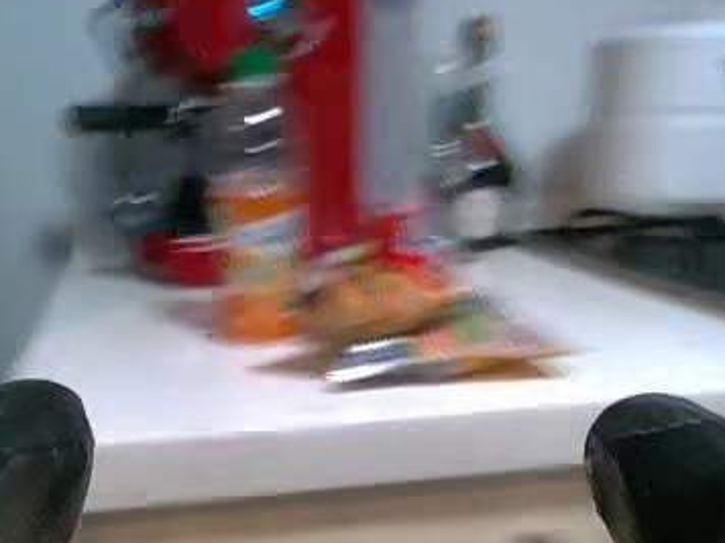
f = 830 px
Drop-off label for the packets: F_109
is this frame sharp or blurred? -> Heavily motion-blurred
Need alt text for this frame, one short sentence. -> Blurry gripper view of a white counter with a green-capped bottle, colorful packets and a red machine.
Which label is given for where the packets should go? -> F_109
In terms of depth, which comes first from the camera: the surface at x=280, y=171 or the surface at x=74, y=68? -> the surface at x=280, y=171
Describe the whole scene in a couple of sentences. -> A white countertop holds an orange-labelled bottle with a green cap and some colorful packets, with a red machine behind them. A dark bottle-like object and a white appliance-like object are further back on the right. Two black gripper fingers show at the bottom corners.
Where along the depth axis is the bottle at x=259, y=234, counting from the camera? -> approx. 50.0 cm
